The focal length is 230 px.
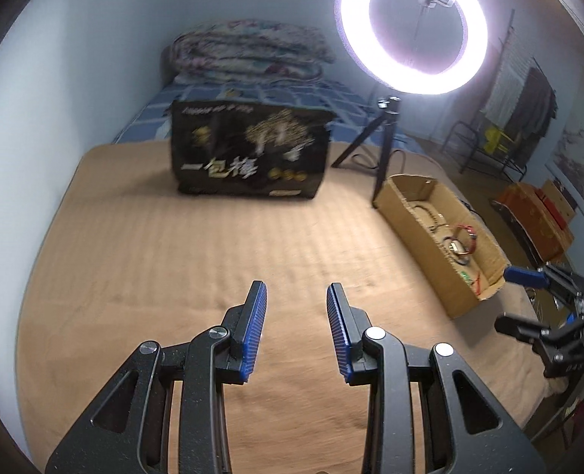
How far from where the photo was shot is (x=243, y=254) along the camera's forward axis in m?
0.292

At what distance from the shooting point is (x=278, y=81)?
2.971 ft

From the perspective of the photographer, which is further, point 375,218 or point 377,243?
point 375,218

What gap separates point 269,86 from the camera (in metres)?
0.887

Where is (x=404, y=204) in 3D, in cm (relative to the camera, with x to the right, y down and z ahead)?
(17.2, -4.9, 32.7)

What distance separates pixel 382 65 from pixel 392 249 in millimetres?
292

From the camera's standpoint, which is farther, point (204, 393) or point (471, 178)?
point (471, 178)

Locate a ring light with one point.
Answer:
(409,40)

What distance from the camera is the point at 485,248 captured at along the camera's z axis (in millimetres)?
333

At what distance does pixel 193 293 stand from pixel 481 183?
7.363 ft

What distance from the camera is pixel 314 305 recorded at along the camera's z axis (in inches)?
10.36

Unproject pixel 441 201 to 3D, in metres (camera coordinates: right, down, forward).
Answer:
(0.319, -0.075, 0.422)

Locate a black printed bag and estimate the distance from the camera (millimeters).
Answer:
(248,154), 321 millimeters

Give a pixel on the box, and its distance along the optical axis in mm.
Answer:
(422, 233), 303 mm

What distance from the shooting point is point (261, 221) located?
13.11 inches

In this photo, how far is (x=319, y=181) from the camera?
14.17 inches

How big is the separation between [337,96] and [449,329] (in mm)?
1100

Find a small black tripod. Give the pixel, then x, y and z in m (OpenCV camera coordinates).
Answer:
(386, 141), at (0.167, -0.167, 0.361)

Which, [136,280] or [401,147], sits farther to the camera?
[401,147]

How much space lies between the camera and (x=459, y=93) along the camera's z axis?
1442 mm

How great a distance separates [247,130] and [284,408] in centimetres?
33.9
